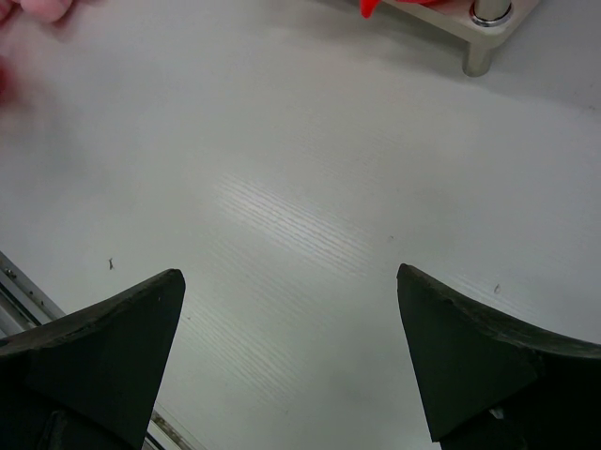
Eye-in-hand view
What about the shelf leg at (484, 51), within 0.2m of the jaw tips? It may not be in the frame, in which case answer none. No
